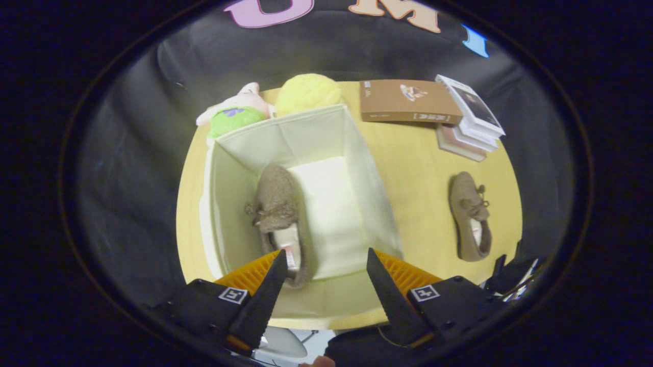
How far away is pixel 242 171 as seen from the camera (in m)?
0.270

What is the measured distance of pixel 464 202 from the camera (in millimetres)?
258

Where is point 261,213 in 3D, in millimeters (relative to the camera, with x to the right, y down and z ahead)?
(-110, 43, 248)

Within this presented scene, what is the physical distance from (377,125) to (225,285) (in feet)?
1.456

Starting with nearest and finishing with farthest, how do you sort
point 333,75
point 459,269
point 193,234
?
point 459,269 → point 193,234 → point 333,75

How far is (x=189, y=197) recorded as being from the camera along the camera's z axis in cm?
36.0

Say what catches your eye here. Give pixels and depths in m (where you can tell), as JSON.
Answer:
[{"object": "brown book", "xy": [408, 101], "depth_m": 0.325}, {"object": "plush toy", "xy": [235, 114], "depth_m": 0.292}, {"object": "bench", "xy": [418, 168], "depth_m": 0.348}, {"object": "storage box", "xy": [367, 188]}, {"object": "yellow fuzzy ball", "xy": [308, 94], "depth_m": 0.302}]

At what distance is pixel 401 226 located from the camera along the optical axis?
31.2cm

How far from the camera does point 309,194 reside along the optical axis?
1.079 feet

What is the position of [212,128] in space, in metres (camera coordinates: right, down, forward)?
(-0.277, -0.165, 0.295)

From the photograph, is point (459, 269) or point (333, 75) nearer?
point (459, 269)

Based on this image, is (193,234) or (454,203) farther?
(193,234)

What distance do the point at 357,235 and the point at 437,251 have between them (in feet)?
0.624

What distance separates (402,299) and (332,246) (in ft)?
0.790

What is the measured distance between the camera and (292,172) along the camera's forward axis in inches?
13.54

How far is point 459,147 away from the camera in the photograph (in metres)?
0.327

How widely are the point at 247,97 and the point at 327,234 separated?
42.0 centimetres

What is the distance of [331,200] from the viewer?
1.058 feet
